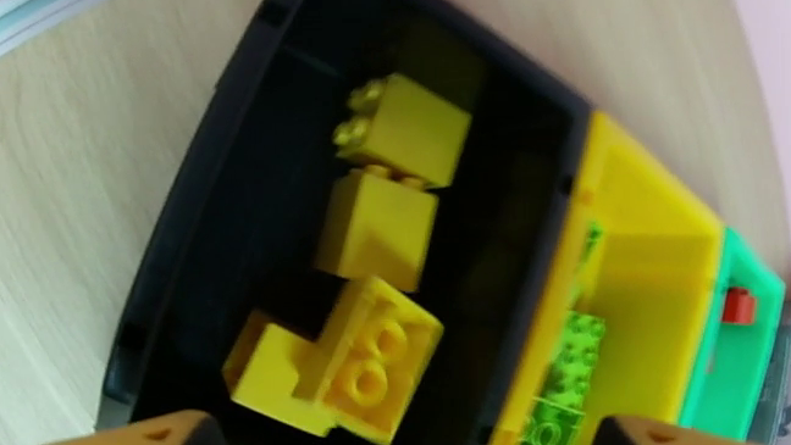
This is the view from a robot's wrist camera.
Q: Which side of the frame, right or left, holds the green container at (734, 352)?
A: right
Q: Suppose a sheet of paper hides the photo's left half. Would most of the yellow container at (650, 274) be hidden?
A: no
